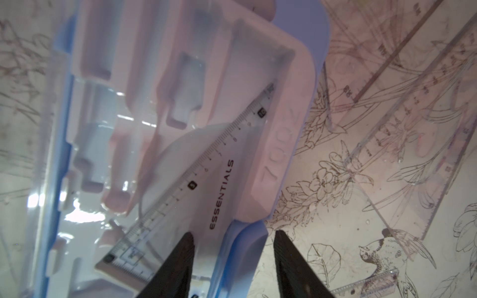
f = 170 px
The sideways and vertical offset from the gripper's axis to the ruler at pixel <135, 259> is 5.9cm to the left and 1.2cm down.
